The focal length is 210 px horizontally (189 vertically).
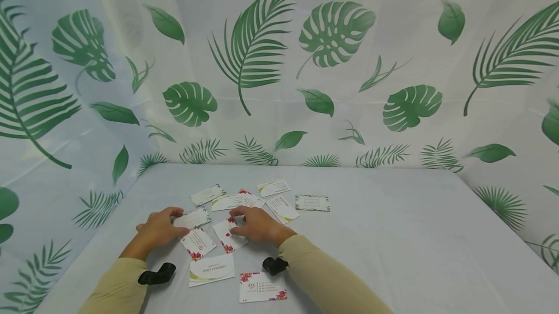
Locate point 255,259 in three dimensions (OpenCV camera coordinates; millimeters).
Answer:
(-34, 245, 455)

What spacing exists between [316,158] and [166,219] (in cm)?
46.6

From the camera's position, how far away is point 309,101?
55.0 centimetres

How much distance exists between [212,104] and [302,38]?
297 mm

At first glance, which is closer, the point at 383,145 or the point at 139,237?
the point at 139,237

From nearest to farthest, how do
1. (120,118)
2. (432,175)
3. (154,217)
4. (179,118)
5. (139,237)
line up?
(139,237) → (154,217) → (120,118) → (179,118) → (432,175)

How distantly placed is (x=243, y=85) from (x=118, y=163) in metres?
0.397

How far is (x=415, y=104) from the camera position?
53.9cm

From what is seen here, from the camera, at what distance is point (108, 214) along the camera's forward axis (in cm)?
54.9

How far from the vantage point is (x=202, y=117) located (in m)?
0.624

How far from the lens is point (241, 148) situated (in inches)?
27.19

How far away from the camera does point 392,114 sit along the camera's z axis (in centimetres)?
56.1

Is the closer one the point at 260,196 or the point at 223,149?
the point at 260,196

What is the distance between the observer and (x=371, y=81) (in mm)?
500

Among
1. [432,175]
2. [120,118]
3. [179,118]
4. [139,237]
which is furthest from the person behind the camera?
[432,175]

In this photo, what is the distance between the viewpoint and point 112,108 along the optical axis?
49.3 centimetres

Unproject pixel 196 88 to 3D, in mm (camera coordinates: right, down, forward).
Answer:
(-199, -205, 566)

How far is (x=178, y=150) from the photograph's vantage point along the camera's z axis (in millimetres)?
701

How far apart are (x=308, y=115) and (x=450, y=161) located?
512mm

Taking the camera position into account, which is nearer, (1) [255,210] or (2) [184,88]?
(1) [255,210]

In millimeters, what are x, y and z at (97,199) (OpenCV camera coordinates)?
(-406, 109, 493)

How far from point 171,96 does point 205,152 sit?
0.729 feet

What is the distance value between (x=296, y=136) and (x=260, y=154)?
0.147m
